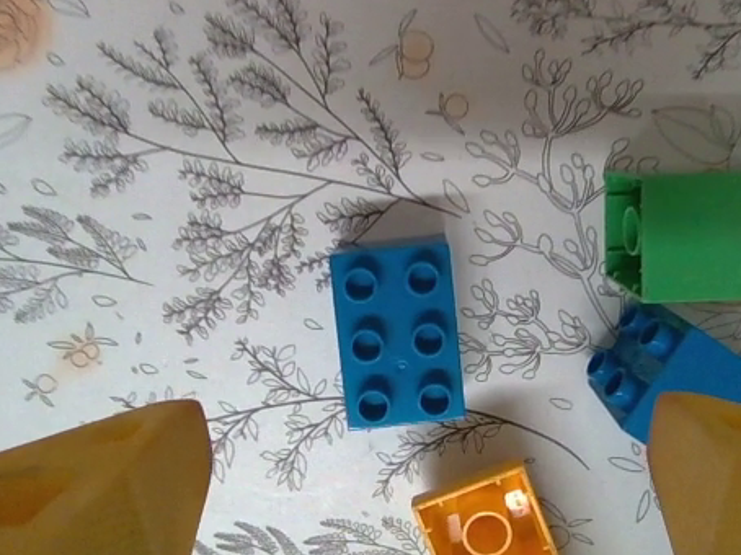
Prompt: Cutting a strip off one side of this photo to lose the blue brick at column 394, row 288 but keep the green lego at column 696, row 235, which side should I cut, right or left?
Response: left

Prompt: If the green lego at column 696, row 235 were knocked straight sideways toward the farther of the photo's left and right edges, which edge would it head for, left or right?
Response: left

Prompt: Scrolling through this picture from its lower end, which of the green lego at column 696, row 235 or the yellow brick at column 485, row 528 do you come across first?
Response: the yellow brick

